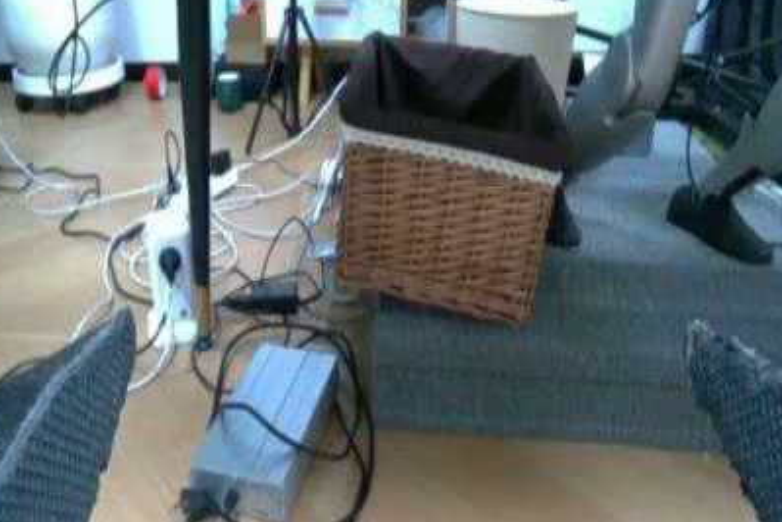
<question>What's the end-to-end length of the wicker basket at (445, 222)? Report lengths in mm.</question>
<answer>292</answer>
